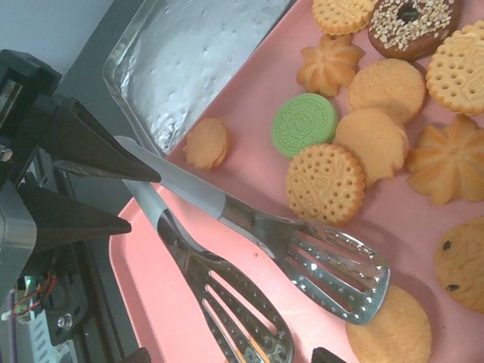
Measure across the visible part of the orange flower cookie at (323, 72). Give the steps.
Real size ≈ 3.5 cm
Edges: (315, 92), (338, 37)
Apparent size = √((338 − 315)² + (92 − 37)²) = 60 px
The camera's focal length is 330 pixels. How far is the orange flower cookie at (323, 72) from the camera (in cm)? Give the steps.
Depth = focal length × real size ÷ apparent size = 330 × 3.5 ÷ 60 = 19.2 cm
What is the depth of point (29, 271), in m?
0.328
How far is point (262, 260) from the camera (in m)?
0.207
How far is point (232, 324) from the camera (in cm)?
14.2
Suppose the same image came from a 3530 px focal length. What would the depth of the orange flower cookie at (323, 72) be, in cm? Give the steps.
Depth = focal length × real size ÷ apparent size = 3530 × 3.5 ÷ 60 = 205.9 cm
